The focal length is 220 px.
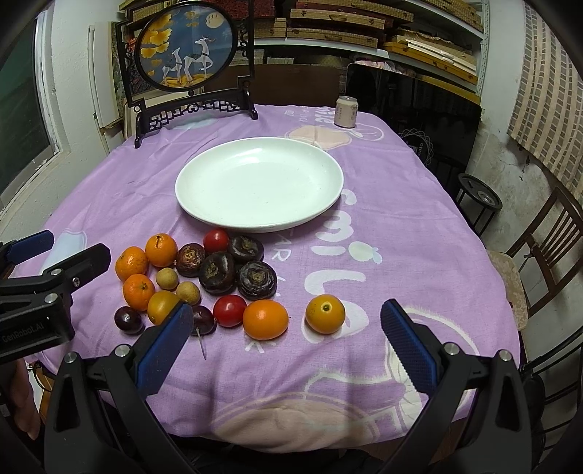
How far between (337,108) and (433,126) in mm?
956

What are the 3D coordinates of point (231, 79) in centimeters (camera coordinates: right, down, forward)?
(-34.1, -95.6, 107.1)

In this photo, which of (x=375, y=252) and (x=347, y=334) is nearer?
(x=347, y=334)

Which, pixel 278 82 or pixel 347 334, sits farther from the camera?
pixel 278 82

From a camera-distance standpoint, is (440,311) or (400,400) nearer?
(400,400)

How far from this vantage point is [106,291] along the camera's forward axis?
201 millimetres

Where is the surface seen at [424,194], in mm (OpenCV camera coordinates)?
(247, -81, 349)

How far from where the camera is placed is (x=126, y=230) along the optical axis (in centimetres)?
27.0

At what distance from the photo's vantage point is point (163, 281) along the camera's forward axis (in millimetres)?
208

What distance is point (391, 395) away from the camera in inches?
5.64

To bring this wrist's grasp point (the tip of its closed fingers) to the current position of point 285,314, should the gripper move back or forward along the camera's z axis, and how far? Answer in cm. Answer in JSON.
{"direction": "forward", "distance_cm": 5.7}

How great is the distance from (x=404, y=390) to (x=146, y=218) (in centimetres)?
38.7

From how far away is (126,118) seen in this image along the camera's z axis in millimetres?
1090

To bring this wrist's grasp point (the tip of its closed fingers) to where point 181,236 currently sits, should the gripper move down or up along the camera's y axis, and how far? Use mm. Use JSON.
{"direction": "up", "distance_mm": 40}

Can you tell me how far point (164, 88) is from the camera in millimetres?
474

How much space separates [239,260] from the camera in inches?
8.99

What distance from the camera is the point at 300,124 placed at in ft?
1.891

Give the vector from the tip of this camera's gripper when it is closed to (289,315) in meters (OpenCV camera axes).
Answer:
(-0.001, 0.038, 0.079)

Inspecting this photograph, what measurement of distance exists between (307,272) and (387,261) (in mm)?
97

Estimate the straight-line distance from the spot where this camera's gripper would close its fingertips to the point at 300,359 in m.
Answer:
0.082

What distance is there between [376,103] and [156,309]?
1.350 meters

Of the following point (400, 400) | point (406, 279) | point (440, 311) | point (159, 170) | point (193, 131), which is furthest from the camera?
point (193, 131)

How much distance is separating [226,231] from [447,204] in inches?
14.75

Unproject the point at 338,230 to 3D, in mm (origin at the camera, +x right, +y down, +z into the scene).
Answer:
(64, -10, 286)

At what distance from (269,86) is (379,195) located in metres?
1.145

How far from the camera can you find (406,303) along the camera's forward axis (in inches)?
8.27

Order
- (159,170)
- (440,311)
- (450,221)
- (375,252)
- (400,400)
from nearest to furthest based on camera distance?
(400,400), (440,311), (375,252), (450,221), (159,170)
